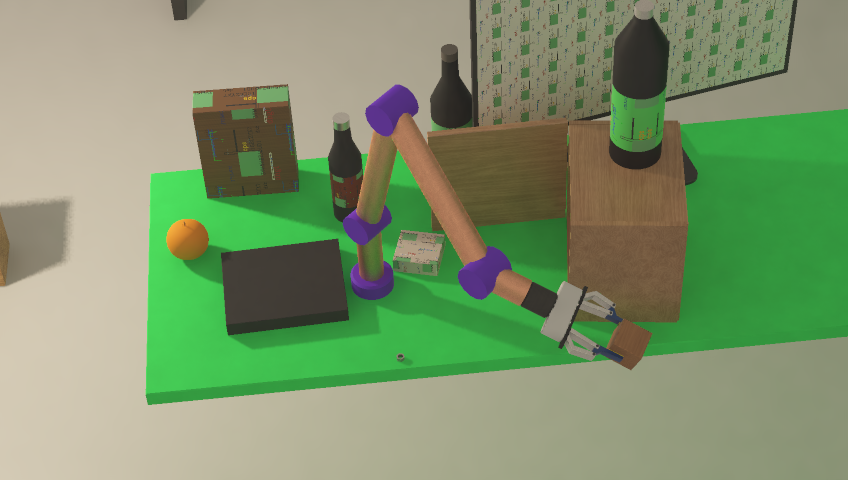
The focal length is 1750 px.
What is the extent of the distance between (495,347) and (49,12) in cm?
235.7

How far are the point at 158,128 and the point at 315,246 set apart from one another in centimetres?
149.5

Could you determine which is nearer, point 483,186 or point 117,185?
point 483,186

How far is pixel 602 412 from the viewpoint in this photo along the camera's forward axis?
3.805m

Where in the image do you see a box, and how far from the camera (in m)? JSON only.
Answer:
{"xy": [246, 141], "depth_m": 3.171}

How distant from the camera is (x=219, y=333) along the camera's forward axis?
3031 millimetres

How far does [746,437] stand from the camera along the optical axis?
3742 mm

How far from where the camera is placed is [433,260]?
10.144 feet

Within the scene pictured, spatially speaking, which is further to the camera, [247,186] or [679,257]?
[247,186]

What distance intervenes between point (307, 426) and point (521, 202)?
36.04 inches

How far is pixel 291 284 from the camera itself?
3066 mm

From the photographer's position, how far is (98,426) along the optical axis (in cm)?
383.2

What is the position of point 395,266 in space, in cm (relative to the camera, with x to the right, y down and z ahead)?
(-5.0, 4.7, 310.8)

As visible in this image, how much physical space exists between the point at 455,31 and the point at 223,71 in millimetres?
634

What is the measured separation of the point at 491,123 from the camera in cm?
309.2

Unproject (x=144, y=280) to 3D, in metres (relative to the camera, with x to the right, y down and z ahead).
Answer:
(-0.659, 0.095, 4.135)

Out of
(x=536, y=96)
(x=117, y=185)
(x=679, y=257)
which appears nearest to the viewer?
(x=679, y=257)

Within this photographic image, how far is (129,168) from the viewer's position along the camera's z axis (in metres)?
4.409
